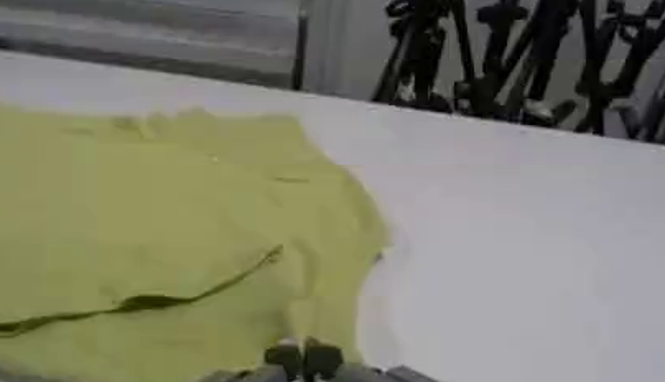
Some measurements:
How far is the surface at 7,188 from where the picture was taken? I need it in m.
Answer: Estimated at 0.372 m.
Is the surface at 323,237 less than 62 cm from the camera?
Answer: yes
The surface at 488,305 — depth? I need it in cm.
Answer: Estimated at 32.9 cm.
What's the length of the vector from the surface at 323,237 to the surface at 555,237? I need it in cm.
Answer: Looks like 18.1 cm.
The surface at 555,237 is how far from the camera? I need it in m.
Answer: It's 0.419 m away.
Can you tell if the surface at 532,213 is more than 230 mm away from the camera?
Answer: yes
